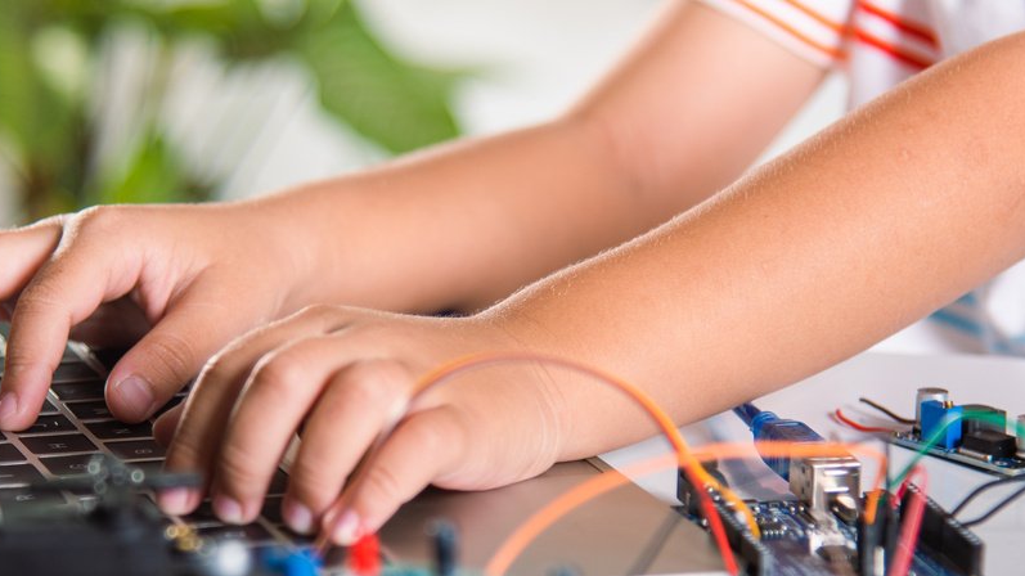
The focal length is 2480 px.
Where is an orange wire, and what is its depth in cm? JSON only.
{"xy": [608, 379], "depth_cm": 67.1}
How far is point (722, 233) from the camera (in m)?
0.79
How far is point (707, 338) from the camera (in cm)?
77.5
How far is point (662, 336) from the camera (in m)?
0.77
